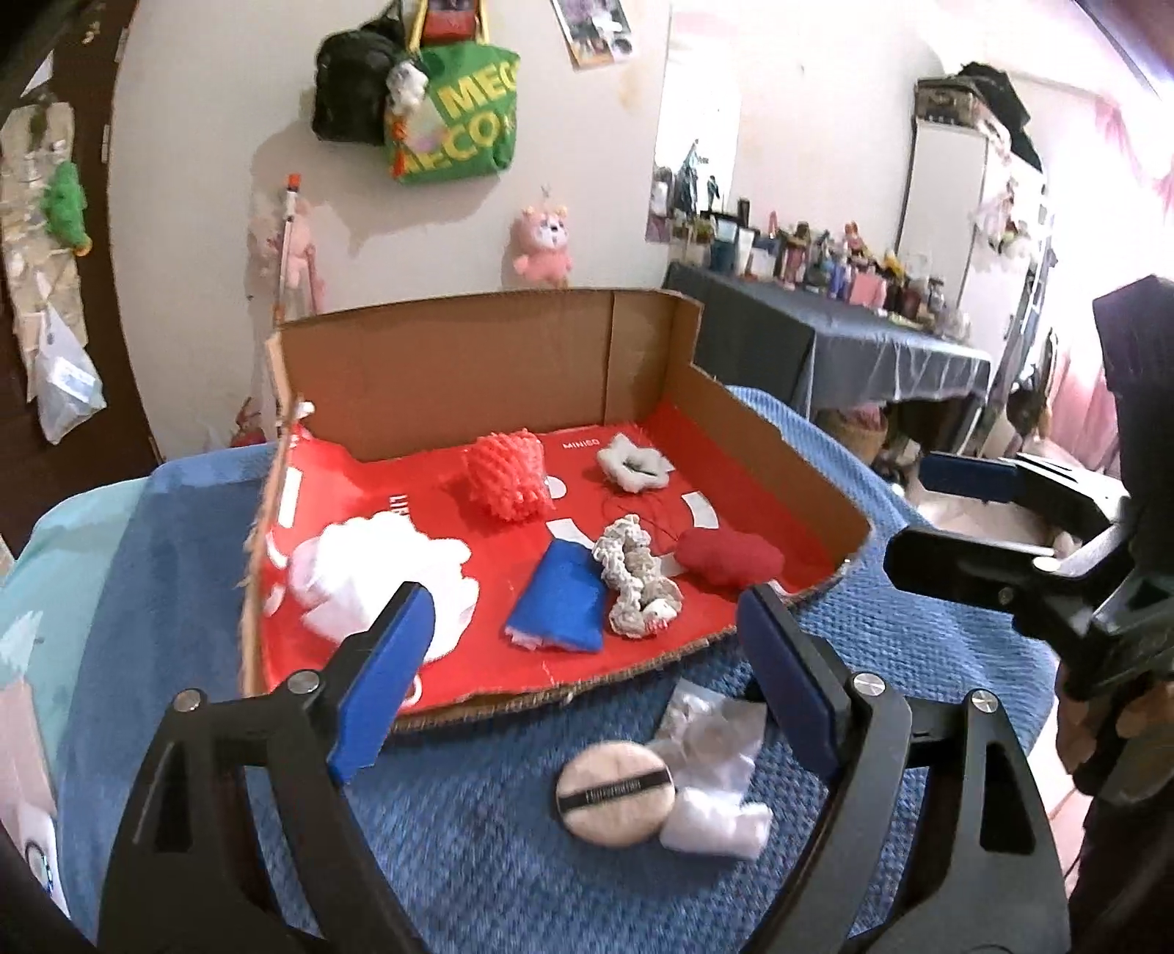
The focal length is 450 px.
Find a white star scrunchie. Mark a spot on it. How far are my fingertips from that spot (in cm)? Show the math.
Where the fingertips would meet: at (582, 586), depth ≈ 13.1 cm
White star scrunchie: at (632, 470), depth ≈ 38.7 cm
Ahead = object depth - fingertip depth = 38.7 - 13.1 = 25.6 cm
Right of the fingertips ≈ 4.3 cm
Down from the fingertips ≈ -3.3 cm
Distance = √(ahead² + right² + down²) = √(25.6² + 4.3² + (-3.3)²) = 26.2 cm
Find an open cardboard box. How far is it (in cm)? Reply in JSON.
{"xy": [469, 366], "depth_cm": 35.9}
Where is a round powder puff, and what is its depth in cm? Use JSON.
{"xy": [614, 792], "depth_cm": 16.8}
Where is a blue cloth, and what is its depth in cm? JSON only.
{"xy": [560, 605], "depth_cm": 24.7}
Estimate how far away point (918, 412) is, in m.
1.502
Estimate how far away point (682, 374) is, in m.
0.419
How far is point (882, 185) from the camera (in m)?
1.359
